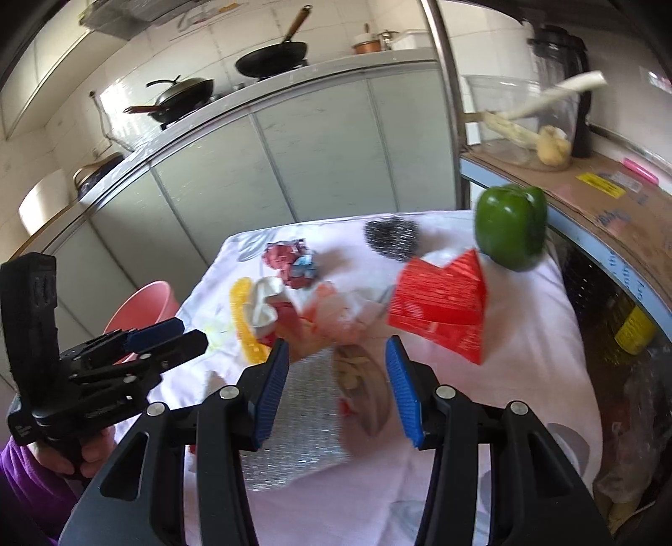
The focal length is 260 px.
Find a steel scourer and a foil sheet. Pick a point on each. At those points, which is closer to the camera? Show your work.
Steel scourer: pixel (393, 235), depth ≈ 29.4 cm
Foil sheet: pixel (294, 420), depth ≈ 13.9 cm
Comparison: 13.9 < 29.4
Answer: foil sheet
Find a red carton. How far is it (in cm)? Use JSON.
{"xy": [441, 303], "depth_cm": 16.3}
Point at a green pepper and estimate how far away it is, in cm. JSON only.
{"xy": [510, 227], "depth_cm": 20.5}
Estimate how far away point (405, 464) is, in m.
0.144
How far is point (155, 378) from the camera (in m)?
0.123
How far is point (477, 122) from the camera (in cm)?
38.8
